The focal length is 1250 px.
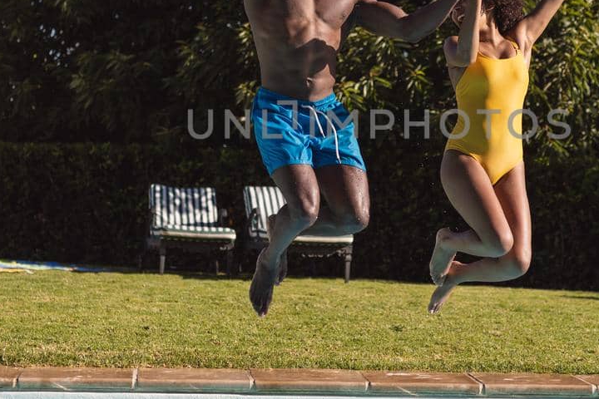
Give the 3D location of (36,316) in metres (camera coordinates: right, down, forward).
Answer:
(-2.54, 1.12, 12.34)

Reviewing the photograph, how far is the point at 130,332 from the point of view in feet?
37.0

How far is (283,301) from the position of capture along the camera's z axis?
14840 mm

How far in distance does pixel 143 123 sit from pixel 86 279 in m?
5.87

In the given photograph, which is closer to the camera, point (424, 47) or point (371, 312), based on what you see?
point (371, 312)

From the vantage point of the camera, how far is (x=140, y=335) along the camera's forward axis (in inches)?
434

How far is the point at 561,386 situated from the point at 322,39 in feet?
11.8

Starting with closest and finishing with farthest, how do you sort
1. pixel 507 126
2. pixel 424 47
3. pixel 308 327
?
pixel 507 126
pixel 308 327
pixel 424 47

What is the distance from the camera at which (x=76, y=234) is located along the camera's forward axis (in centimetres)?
2154

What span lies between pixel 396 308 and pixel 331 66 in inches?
322

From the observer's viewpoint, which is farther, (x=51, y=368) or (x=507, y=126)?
(x=51, y=368)

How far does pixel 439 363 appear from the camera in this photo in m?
9.78

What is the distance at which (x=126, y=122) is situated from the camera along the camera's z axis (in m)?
22.5

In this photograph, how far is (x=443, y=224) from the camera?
19557 millimetres

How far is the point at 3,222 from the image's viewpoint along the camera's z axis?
72.3ft

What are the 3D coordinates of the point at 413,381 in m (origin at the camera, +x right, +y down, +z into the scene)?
(0.79, 1.26, 8.69)

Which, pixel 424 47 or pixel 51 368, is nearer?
pixel 51 368

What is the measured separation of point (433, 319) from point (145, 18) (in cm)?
1180

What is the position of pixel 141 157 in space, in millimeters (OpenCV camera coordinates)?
(-2632, -706, 20995)

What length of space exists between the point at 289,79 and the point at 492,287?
13.4 m

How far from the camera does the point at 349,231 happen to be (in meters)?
6.51

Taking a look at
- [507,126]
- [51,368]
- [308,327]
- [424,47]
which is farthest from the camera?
[424,47]

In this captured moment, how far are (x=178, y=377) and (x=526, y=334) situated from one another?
14.8ft
